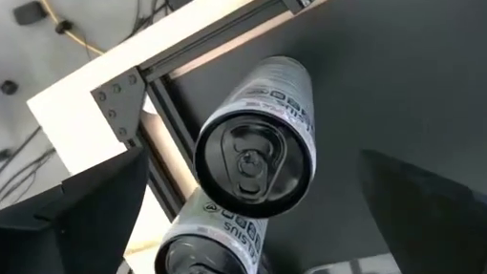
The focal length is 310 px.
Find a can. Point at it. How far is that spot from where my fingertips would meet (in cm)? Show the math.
Where the fingertips would meet: at (255, 164), depth ≈ 11.0 cm
Can: at (254, 153), depth ≈ 13.9 cm
Ahead = object depth - fingertip depth = 13.9 - 11.0 = 2.9 cm
Right of the fingertips ≈ 0.2 cm
Down from the fingertips ≈ 0.0 cm
Straight-line distance = sqrt(ahead^2 + right^2 + down^2) = sqrt(2.9^2 + 0.2^2 + 0.0^2) = 2.9 cm
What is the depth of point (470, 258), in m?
0.063
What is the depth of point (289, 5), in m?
0.240
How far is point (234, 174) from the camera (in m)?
0.145
